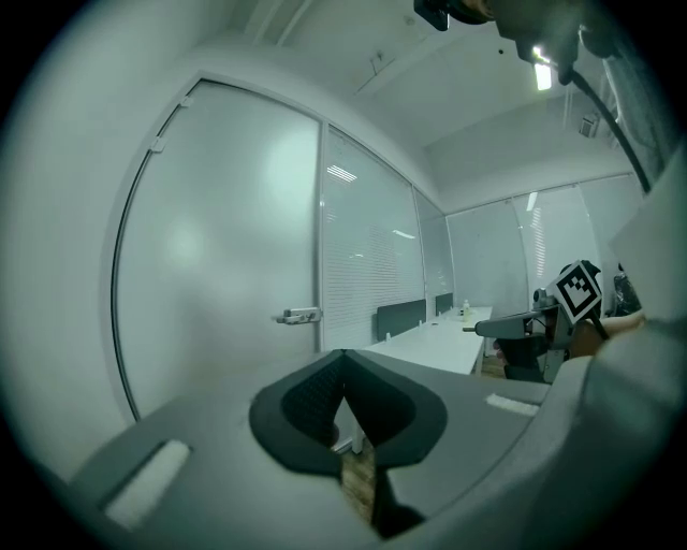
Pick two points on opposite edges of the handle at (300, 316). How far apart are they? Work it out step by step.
Real size ≈ 22.9 cm
Opposite edges: (272, 318), (321, 315)
Size in pixels = √((321 − 272)² + (318 − 315)²) = 49 px
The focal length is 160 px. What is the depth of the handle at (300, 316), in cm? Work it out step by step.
Depth = focal length × real size ÷ size in pixels = 160 × 22.9 ÷ 49 = 74.8 cm
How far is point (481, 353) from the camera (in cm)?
109.9
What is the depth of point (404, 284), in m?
1.32
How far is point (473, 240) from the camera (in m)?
2.07
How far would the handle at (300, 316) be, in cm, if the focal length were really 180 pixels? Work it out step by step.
Depth = focal length × real size ÷ size in pixels = 180 × 22.9 ÷ 49 = 84.1 cm
